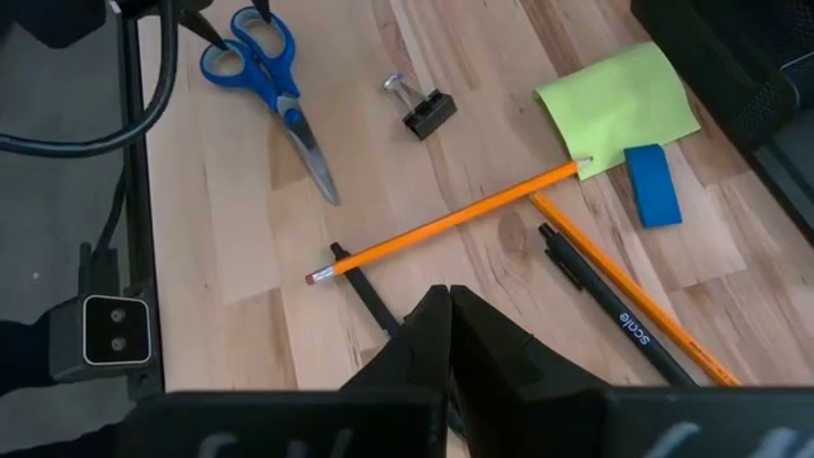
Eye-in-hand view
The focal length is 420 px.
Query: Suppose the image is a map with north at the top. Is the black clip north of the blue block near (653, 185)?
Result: Yes
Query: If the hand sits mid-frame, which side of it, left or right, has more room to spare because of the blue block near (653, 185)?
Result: Left
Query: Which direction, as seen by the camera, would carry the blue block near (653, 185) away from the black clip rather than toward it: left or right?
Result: Right
